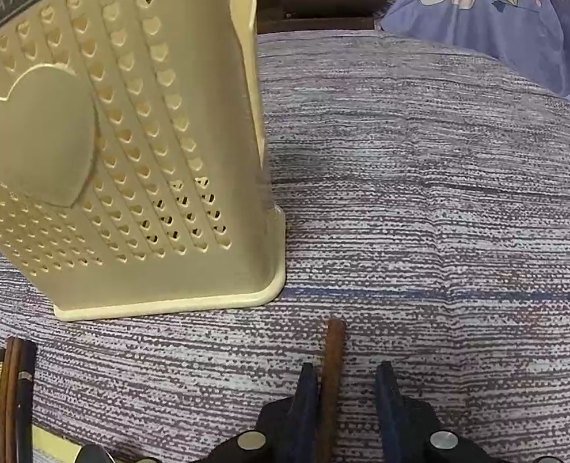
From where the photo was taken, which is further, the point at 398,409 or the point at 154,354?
the point at 154,354

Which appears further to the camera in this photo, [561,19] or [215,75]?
[561,19]

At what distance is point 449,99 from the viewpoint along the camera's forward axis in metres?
0.268

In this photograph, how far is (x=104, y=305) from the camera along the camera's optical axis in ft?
0.513

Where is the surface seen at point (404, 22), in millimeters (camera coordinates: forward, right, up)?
(550, 198, 399)

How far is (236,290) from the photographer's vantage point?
149mm

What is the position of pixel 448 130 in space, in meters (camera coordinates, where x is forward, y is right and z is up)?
(0.232, 0.115, 0.077)

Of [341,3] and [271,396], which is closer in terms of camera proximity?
[271,396]

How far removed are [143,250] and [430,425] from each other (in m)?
0.114

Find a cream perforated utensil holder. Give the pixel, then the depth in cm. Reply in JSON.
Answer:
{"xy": [86, 142], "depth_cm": 9.0}

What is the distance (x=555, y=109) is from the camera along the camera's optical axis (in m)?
0.251

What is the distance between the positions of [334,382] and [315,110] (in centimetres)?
21.3

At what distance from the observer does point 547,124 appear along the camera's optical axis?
0.762ft

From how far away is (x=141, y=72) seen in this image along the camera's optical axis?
3.03 inches

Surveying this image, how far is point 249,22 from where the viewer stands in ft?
0.354

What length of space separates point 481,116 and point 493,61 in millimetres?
159

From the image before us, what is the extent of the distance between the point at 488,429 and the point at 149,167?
143 mm

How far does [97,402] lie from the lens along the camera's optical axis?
5.05 inches
